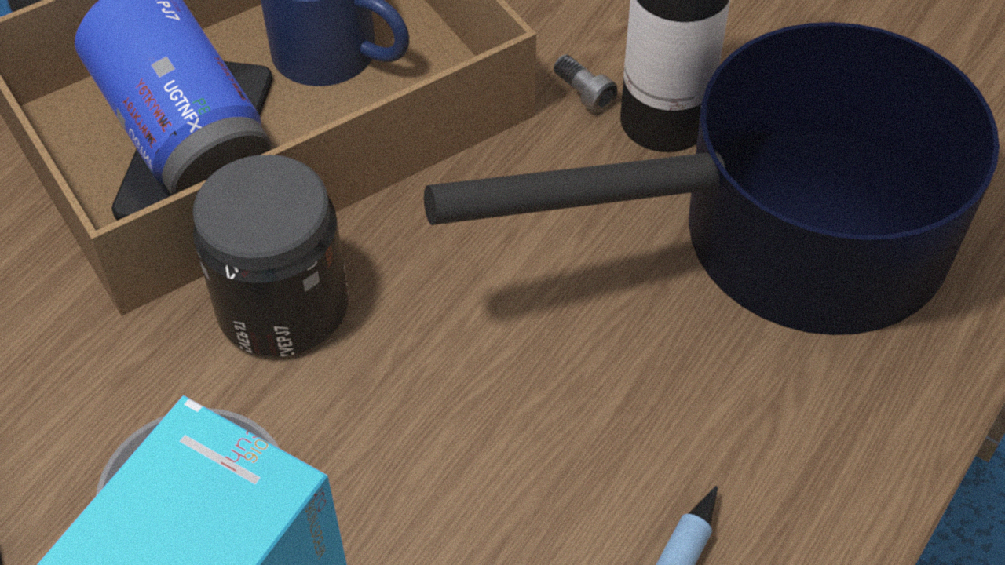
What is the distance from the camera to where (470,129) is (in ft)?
3.011

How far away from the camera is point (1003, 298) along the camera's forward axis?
0.856 m

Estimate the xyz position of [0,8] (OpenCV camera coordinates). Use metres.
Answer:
(-0.701, -0.383, 1.970)

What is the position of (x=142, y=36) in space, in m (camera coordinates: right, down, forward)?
(-0.218, -0.149, 0.854)

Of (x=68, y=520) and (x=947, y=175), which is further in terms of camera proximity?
(x=947, y=175)

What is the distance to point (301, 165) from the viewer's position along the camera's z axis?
79.2 centimetres

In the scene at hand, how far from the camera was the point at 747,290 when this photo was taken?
0.838 meters

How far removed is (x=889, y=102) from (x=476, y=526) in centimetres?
38.0

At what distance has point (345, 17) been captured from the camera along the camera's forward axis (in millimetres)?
921

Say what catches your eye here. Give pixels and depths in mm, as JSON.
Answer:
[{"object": "bolt", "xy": [586, 84], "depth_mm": 939}]

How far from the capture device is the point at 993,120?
32.05 inches

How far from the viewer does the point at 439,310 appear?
852mm

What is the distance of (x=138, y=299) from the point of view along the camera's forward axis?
84.9cm

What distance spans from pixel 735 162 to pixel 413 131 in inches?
8.28

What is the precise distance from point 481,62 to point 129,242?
0.790ft

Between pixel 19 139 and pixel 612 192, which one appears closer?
pixel 612 192

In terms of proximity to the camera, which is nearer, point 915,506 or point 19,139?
point 915,506

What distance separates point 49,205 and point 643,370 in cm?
39.3
